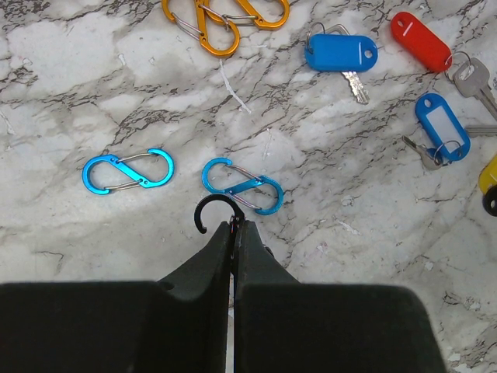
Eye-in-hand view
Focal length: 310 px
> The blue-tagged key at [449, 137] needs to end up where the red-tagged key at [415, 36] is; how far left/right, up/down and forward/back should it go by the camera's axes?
left 2.5 cm, up 6.4 cm, back 0.5 cm
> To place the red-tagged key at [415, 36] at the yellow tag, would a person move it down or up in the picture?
down
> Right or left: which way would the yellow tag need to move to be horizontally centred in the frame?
left
